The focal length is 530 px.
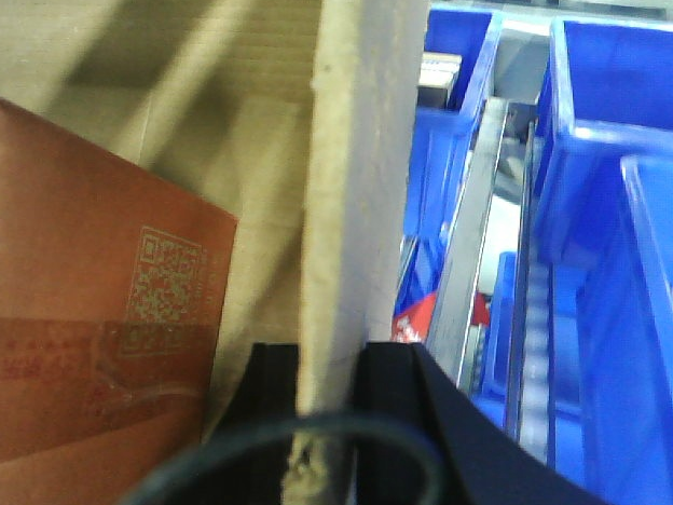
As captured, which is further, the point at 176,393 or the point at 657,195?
the point at 657,195

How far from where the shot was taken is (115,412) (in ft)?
0.603

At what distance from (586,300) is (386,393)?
538 millimetres

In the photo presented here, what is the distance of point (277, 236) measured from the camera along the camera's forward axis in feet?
0.889

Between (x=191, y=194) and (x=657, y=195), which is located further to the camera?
(x=657, y=195)

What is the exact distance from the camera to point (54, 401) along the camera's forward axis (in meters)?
0.153

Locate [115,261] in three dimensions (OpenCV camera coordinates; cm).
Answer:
(-7.2, 0.3, 17.6)

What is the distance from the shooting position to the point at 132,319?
0.618ft

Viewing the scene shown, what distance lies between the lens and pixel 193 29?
0.282 meters

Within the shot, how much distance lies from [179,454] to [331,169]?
0.190m

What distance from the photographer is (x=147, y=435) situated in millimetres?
205

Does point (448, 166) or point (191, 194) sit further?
point (448, 166)

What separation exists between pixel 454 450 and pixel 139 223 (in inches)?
5.78

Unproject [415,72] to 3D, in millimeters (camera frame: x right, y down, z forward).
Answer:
(27, -60, 178)

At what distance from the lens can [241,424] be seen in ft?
0.293

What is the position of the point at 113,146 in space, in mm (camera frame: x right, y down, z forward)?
(-123, -59, 296)

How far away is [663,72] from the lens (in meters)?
0.837

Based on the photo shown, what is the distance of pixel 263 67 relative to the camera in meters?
0.282

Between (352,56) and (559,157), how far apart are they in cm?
51.8

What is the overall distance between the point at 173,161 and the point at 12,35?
0.119 m

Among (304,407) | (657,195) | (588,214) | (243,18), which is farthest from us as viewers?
(588,214)

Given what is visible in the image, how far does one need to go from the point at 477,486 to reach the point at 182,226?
0.175m

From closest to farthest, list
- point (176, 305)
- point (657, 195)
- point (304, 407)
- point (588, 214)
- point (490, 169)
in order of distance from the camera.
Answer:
point (304, 407) → point (176, 305) → point (657, 195) → point (588, 214) → point (490, 169)
